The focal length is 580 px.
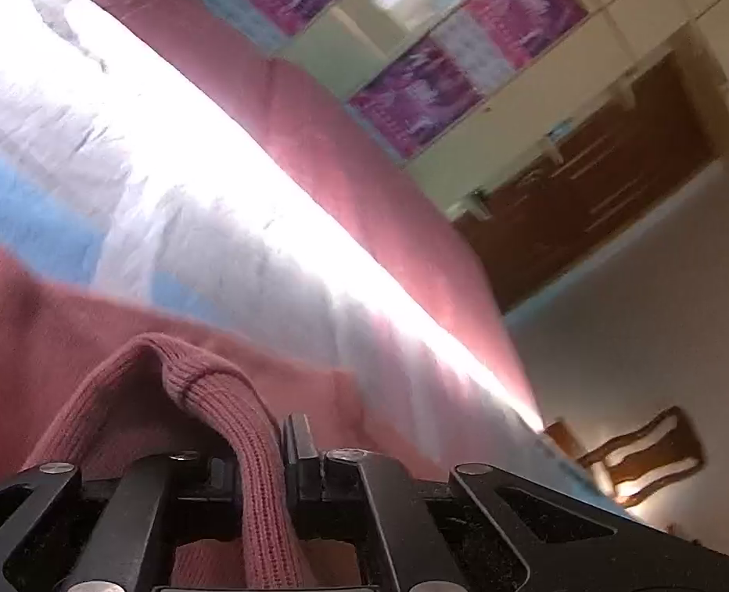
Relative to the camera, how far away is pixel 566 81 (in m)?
2.365

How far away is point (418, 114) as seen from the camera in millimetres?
2418

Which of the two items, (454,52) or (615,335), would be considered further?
(615,335)

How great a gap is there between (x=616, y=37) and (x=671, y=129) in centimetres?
87.3

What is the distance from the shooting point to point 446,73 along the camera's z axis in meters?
2.309

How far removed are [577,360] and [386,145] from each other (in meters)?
1.587

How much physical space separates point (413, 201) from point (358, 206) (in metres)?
0.590

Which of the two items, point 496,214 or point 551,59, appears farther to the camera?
point 496,214

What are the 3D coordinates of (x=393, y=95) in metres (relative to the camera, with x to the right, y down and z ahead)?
(0.137, -0.819, 2.352)

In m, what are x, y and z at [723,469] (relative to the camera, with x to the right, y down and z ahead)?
(1.639, 0.760, 2.232)

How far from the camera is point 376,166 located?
169.9 centimetres

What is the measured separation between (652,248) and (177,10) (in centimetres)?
281.2

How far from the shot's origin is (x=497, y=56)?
2.279m

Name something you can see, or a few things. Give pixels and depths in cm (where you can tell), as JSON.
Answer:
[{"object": "wooden chair", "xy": [636, 450], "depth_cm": 259.6}, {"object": "ribbed hem", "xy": [260, 489]}]

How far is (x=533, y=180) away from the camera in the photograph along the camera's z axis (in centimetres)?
302.6

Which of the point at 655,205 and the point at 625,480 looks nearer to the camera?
the point at 625,480

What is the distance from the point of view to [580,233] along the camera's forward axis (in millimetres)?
3261

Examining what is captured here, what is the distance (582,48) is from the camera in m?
2.271
